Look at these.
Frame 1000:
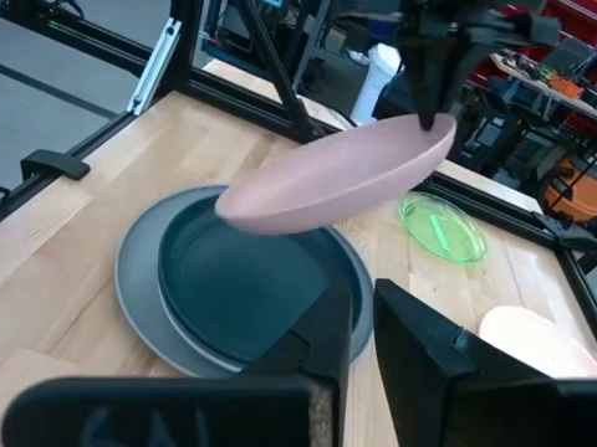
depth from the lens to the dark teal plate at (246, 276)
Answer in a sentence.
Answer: The dark teal plate at (246, 276) is at a depth of 403 mm.
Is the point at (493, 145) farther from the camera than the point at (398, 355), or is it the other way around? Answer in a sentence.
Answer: For the point at (493, 145) versus the point at (398, 355), the deeper object is the point at (493, 145).
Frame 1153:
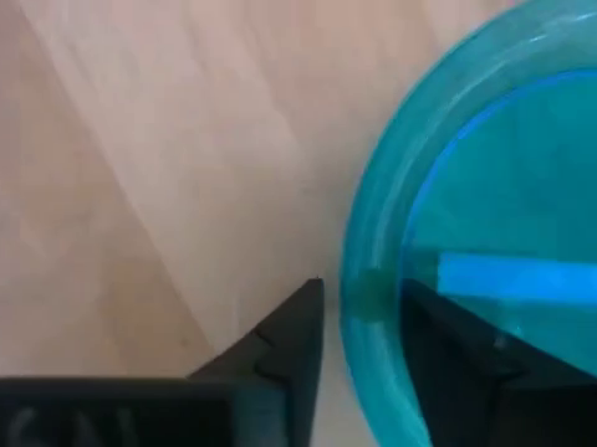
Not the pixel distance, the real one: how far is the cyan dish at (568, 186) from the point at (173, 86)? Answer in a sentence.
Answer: The Euclidean distance from the cyan dish at (568, 186) to the point at (173, 86) measures 111 mm.
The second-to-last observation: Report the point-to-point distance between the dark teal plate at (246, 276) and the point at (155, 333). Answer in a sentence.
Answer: Between the dark teal plate at (246, 276) and the point at (155, 333), the distance is 104 mm.
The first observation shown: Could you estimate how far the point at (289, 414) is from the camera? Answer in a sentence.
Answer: Relative to the camera, the point at (289, 414) sits at a depth of 35 mm.
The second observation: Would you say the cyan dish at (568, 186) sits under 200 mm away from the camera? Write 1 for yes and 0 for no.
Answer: 1
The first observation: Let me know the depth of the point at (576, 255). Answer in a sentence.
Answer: The camera sees the point at (576, 255) at a depth of 704 mm.
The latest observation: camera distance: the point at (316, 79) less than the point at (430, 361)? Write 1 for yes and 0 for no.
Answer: 0
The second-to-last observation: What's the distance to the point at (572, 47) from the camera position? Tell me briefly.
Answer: The point at (572, 47) sits 3381 mm from the camera.
